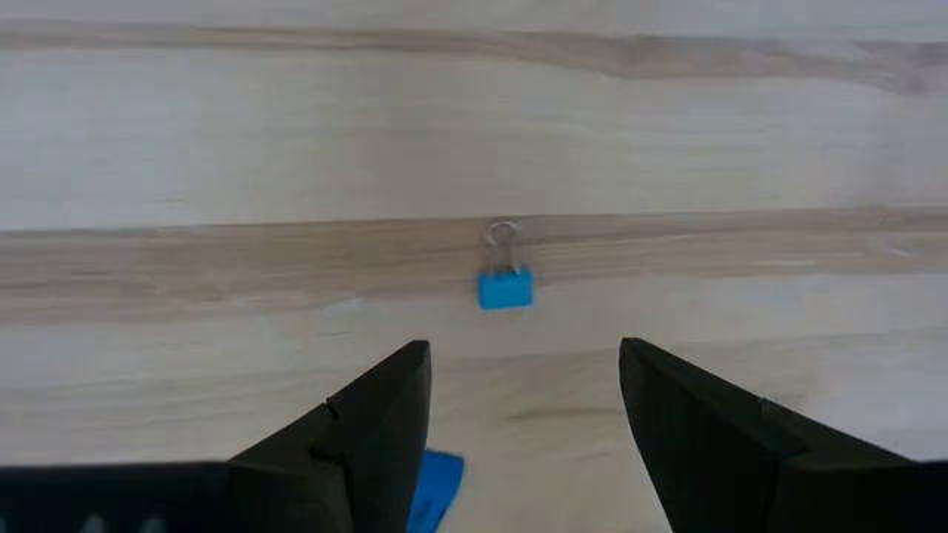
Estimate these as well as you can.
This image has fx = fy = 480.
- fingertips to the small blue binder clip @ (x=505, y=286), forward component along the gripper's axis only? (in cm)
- 3.4 centimetres
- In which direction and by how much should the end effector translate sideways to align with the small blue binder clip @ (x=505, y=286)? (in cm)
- Left 0.2 centimetres
